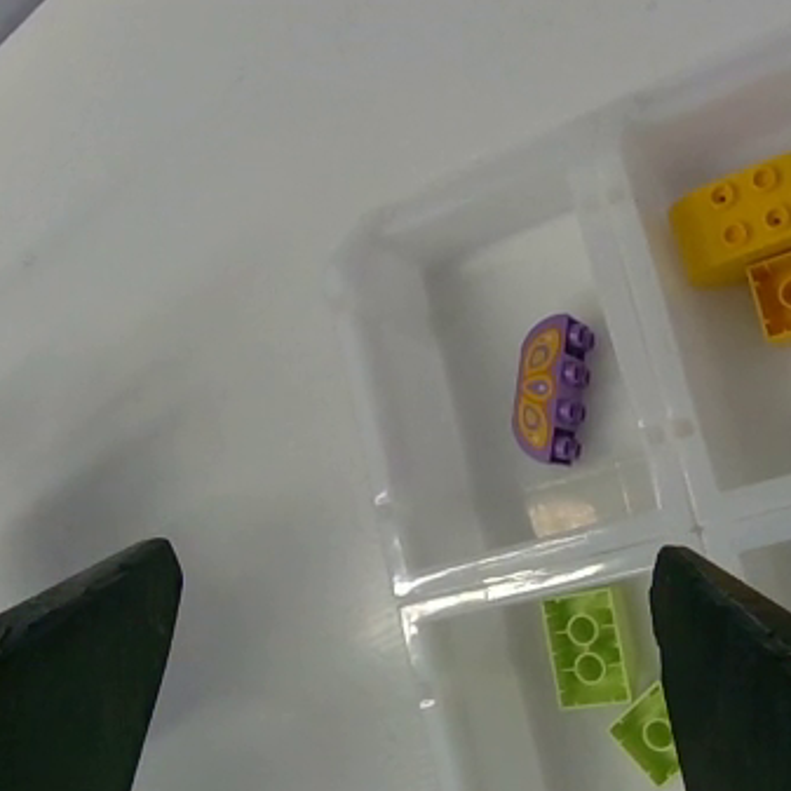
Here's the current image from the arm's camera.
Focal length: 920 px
(1) Trimming the image from the top edge downward, which of the purple lego seen at (552,355) or the lime green lego seen at (590,632) stays visible longer?
Solution: the lime green lego
(2) If you rotated this photo by 180 degrees, would the purple lego seen at (552,355) be the higher of the two, compared with the lime green lego seen at (590,632)?
Solution: no
